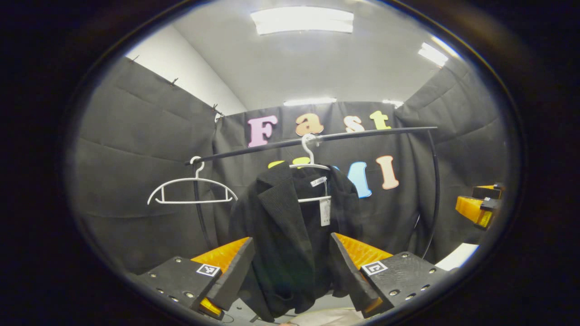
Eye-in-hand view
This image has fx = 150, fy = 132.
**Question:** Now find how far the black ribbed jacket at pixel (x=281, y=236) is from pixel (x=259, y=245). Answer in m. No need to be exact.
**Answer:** 0.05

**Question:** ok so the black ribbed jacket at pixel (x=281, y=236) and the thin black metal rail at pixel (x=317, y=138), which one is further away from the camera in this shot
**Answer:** thin black metal rail

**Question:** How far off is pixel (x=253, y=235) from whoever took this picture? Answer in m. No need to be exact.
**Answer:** 0.25

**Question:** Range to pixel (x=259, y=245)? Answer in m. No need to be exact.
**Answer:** 0.25

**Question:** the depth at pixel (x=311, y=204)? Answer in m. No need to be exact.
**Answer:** 0.39

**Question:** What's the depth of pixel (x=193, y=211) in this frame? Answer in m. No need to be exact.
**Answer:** 0.82

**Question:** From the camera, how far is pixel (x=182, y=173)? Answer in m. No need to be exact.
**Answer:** 0.83

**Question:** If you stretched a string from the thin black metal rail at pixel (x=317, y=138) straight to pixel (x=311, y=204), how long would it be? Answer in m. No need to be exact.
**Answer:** 0.22

